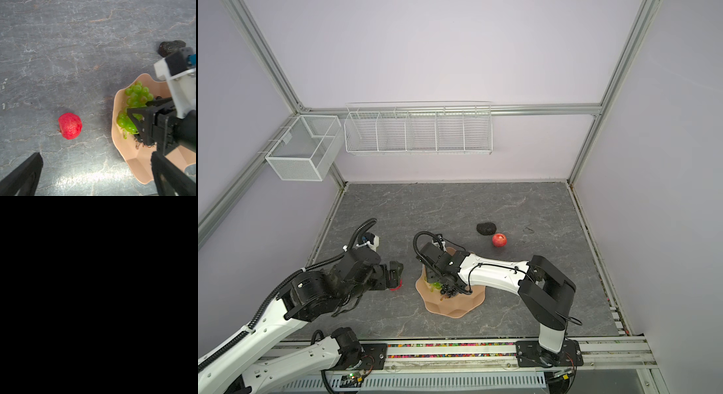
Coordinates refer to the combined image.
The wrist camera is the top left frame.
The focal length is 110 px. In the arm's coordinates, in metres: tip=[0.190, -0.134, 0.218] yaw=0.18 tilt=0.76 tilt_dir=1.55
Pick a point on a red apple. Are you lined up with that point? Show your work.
Red apple: pixel (70, 126)
Spot straight below the gripper: (77, 140)
Offset right in the picture ≈ -0.021 m
Offset up in the picture ≈ 0.032 m
Picture right, in the arm's axes = (cos(yaw), sin(yaw)) = (cos(0.18), sin(0.18)) = (0.984, 0.179)
Picture up, in the arm's axes = (-sin(yaw), cos(yaw)) = (-0.179, 0.984)
Move = offset right × picture right + offset up × picture up = -0.021 × (0.984, 0.179) + 0.032 × (-0.179, 0.984) = (-0.026, 0.028) m
New position = tip + move = (0.190, -0.134) + (-0.026, 0.028) = (0.164, -0.106) m
Distance to move = √((-0.026)² + 0.028²) = 0.038 m
Lined up (within 0.02 m)? 0.038 ≥ 0.02, so no
